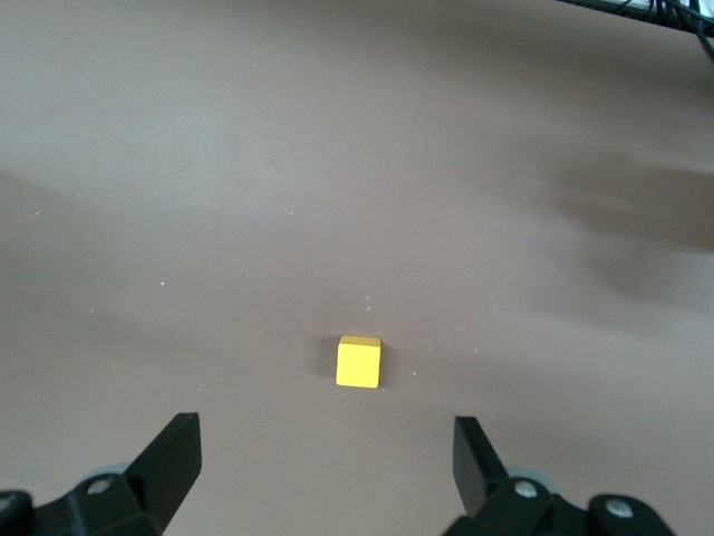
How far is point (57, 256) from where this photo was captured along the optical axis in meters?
0.56

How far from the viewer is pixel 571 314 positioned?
54.4 centimetres

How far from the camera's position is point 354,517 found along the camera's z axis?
22.50 inches

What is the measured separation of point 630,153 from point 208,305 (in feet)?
1.86

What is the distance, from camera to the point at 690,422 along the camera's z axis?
54.7cm

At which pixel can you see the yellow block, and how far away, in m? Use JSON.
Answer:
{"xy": [358, 362], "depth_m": 0.509}

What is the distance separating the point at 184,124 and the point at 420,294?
370mm

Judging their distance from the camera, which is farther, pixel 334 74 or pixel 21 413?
pixel 21 413

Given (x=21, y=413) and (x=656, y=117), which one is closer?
(x=656, y=117)

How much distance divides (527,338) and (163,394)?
1.577 ft

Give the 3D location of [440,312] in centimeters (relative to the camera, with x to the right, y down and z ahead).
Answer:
(10.2, 5.4, 55.1)

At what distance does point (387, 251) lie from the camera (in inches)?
21.59

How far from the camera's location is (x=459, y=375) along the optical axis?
55.5 centimetres

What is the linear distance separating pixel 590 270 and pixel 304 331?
1.218 ft

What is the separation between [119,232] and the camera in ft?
1.83

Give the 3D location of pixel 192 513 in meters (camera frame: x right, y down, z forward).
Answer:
(-0.227, 0.329, 0.579)

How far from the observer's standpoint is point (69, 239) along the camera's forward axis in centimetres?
56.2
